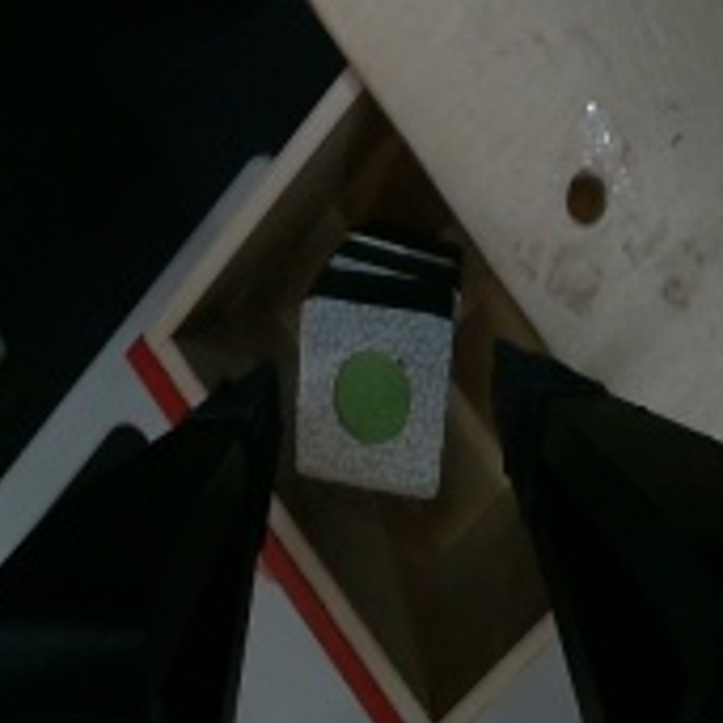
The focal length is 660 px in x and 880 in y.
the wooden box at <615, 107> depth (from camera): 15.3 centimeters.
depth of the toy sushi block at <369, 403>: 17.2 centimeters.
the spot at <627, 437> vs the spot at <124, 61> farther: The spot at <124, 61>.
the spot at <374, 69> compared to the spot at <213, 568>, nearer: The spot at <213, 568>.
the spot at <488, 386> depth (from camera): 26.2 centimeters.
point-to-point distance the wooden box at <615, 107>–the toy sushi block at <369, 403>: 8.0 centimeters.
